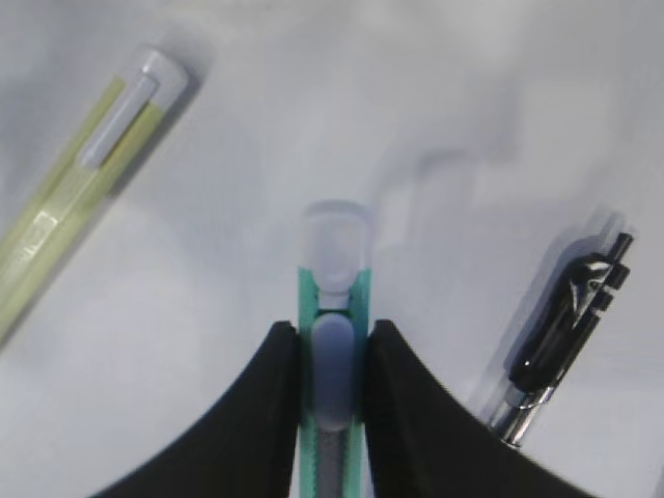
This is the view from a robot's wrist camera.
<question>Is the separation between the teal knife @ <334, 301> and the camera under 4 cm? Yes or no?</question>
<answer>no</answer>
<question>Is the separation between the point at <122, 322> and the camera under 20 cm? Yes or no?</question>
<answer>yes</answer>
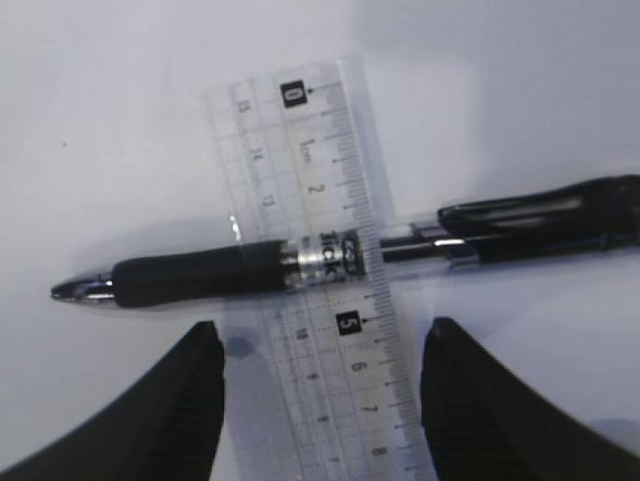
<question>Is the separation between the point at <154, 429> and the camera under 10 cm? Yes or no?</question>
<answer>yes</answer>
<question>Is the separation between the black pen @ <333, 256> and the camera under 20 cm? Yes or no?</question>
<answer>yes</answer>
